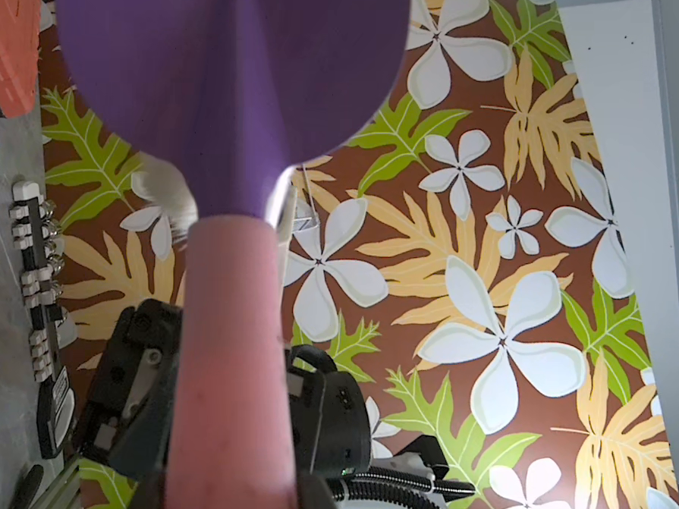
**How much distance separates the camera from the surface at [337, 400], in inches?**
12.2

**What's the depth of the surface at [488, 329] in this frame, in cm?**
91.5

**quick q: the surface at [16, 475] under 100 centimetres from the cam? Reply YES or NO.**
YES

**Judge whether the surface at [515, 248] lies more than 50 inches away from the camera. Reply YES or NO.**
NO

